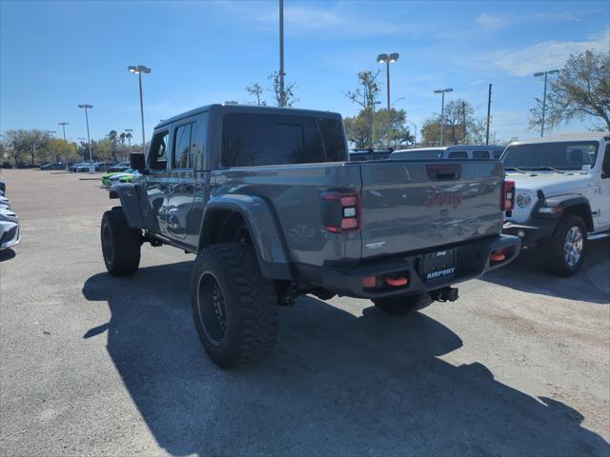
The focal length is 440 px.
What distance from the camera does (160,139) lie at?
17.9 feet

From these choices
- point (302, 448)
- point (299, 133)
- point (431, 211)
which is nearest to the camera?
point (302, 448)

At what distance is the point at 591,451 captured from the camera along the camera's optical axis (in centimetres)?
257

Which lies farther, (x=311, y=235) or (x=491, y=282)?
(x=491, y=282)

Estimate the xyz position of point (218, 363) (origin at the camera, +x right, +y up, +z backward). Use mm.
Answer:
(-680, -1063, -3473)

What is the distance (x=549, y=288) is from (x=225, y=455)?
16.0 feet

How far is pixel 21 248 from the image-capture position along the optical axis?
8.62m

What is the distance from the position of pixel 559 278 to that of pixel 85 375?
5.92m

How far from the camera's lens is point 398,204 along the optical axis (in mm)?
2900

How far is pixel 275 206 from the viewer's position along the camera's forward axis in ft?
10.2

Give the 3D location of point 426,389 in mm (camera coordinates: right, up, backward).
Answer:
(885, -1176, -3207)

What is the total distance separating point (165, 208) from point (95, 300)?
4.84 ft

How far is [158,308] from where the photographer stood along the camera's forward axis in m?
5.02

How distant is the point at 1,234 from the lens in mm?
7629

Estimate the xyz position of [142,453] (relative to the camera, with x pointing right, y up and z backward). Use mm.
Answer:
(-936, -1298, -2537)

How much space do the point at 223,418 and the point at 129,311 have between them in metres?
2.54

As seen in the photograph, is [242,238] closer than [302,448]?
No

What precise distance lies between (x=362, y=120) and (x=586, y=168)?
26837 millimetres

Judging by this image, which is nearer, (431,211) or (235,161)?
(431,211)

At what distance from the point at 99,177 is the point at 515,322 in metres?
50.1

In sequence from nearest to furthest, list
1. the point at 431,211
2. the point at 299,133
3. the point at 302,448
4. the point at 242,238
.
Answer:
the point at 302,448
the point at 431,211
the point at 242,238
the point at 299,133

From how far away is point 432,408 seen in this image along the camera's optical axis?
2961 millimetres

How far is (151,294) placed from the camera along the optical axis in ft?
18.3
